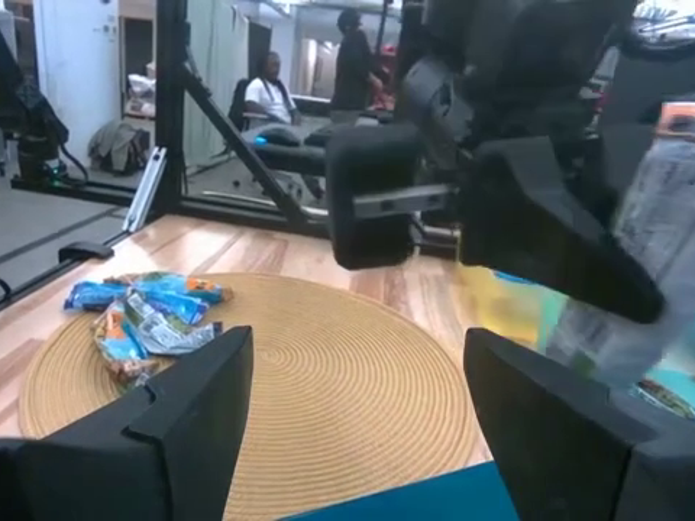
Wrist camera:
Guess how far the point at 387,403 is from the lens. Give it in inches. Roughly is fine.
roughly 15in
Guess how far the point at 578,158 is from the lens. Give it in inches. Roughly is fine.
roughly 8in
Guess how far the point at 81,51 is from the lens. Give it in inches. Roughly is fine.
roughly 131in
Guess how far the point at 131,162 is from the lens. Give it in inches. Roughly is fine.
roughly 140in
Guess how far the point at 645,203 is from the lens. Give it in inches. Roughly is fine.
roughly 6in
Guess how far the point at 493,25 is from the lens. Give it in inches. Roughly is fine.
roughly 8in
